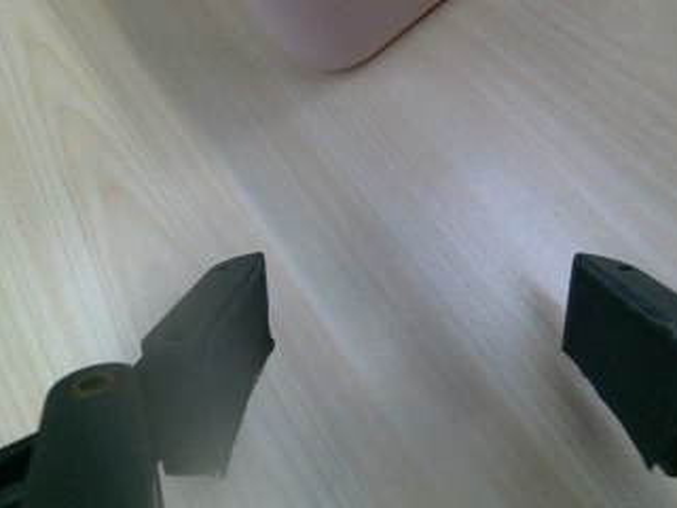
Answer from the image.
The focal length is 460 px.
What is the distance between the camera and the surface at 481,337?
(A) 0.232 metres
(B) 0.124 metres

B

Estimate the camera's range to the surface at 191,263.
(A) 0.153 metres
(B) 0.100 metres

A

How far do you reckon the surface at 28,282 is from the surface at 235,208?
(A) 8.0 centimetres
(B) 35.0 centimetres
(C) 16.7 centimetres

A

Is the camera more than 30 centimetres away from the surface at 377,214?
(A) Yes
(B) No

B

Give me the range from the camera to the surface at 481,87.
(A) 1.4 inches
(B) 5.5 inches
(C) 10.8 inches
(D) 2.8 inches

B

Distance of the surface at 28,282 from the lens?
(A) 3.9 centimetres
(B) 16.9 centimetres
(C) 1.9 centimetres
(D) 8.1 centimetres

B

